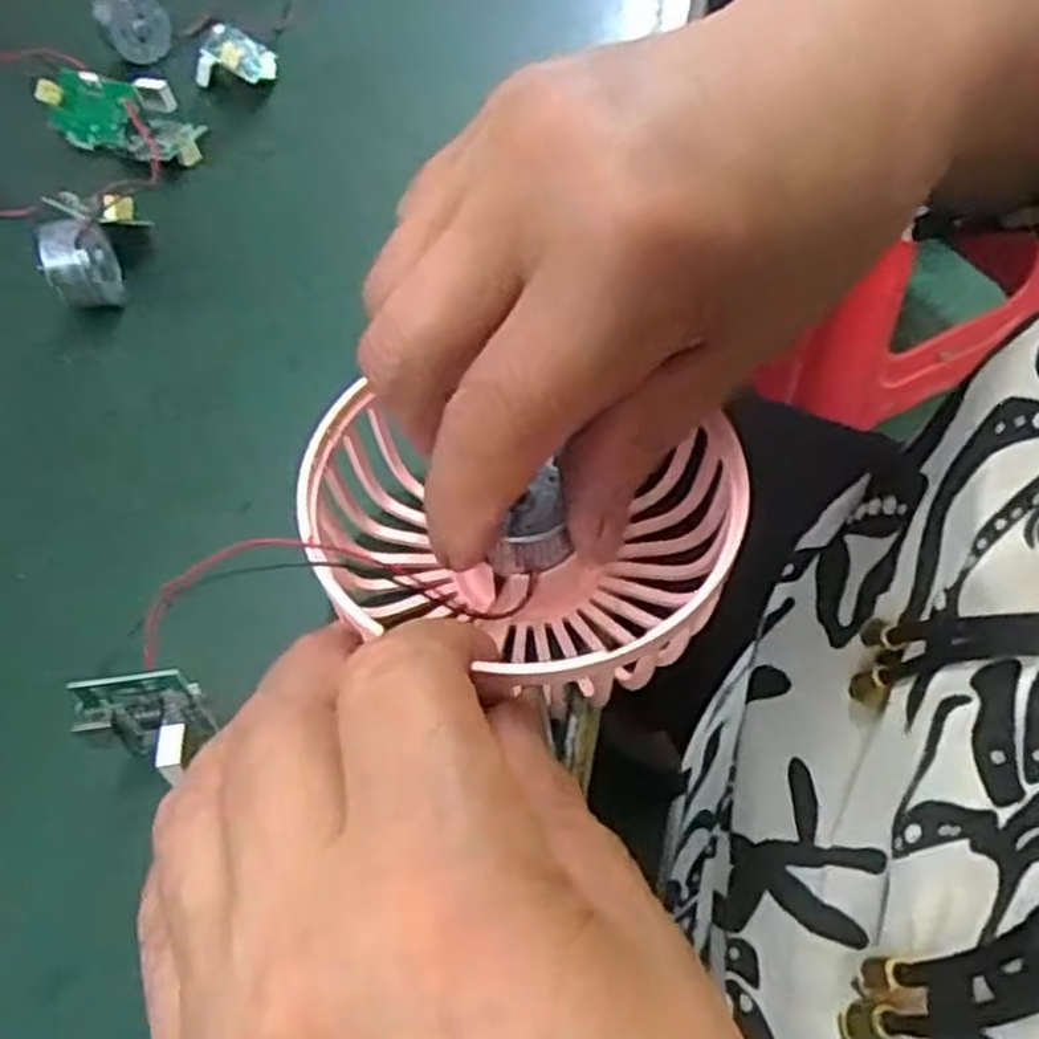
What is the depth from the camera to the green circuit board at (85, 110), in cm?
31.2
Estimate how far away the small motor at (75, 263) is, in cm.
26.6
